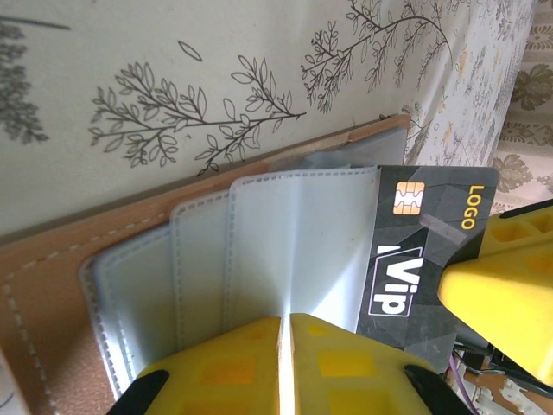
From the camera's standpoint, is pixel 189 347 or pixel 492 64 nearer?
pixel 189 347

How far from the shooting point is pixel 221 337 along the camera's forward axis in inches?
3.04

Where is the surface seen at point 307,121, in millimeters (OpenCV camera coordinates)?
(8, -26, 100)

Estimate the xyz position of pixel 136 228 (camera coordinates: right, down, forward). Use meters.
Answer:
(-0.027, 0.004, 0.062)

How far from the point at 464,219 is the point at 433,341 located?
2.00 inches

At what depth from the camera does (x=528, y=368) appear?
0.334ft

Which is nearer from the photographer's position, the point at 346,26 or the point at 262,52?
the point at 262,52

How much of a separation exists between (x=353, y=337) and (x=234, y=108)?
0.058 meters

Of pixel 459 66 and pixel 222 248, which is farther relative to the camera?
pixel 459 66

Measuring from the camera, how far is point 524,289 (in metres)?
0.097

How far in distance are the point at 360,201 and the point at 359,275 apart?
0.029 m

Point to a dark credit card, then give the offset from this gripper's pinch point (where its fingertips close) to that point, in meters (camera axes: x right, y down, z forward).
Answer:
(423, 251), offset (0.048, -0.019, 0.023)

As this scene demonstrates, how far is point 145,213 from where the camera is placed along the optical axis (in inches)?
2.47

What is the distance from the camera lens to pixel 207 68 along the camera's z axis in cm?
6.8

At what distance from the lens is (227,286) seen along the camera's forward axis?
82 millimetres

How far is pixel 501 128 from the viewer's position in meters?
0.513

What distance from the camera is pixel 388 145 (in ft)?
0.461

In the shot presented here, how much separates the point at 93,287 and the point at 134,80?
36 millimetres
